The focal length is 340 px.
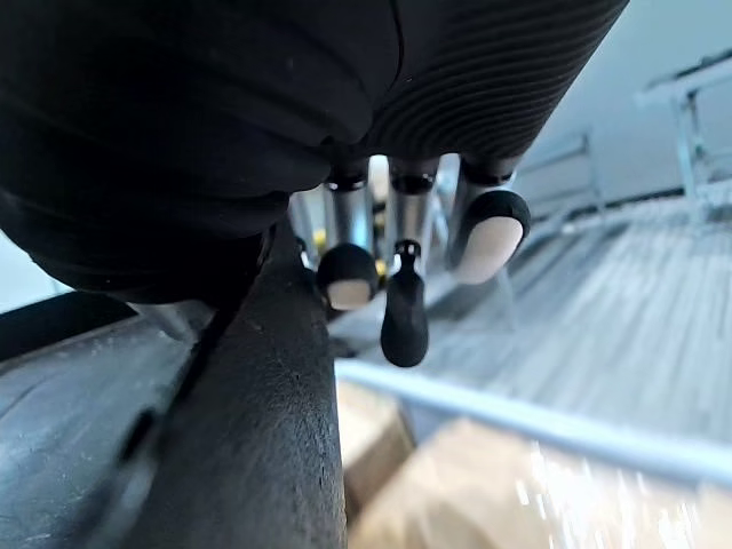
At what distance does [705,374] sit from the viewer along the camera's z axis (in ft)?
2.594

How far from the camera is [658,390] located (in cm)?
80.2

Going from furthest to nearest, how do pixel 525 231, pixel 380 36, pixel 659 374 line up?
pixel 659 374, pixel 525 231, pixel 380 36

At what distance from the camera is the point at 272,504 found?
55mm

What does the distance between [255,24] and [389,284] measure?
9.1 cm

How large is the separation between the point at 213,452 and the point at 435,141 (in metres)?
0.080

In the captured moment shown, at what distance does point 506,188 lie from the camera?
0.106 metres

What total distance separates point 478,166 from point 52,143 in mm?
94

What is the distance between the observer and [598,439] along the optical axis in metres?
0.180

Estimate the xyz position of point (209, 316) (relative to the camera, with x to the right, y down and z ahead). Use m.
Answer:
(-0.037, 0.006, 0.086)

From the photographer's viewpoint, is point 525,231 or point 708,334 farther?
point 708,334

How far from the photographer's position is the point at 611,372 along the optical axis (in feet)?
2.974

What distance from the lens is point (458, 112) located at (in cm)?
7.5

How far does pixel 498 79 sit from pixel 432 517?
0.565ft

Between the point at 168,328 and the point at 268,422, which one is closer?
the point at 268,422

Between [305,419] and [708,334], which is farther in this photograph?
[708,334]

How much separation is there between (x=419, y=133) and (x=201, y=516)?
0.275ft

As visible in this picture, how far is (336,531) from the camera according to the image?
73 mm

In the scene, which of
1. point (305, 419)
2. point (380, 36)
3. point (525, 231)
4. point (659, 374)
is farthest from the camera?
point (659, 374)

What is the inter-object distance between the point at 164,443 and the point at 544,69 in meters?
0.087

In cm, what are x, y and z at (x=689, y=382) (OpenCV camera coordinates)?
(75.4, 21.0, 78.8)

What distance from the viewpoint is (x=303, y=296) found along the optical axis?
0.097 m

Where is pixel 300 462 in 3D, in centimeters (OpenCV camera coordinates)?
(-1.1, 3.3, 6.6)
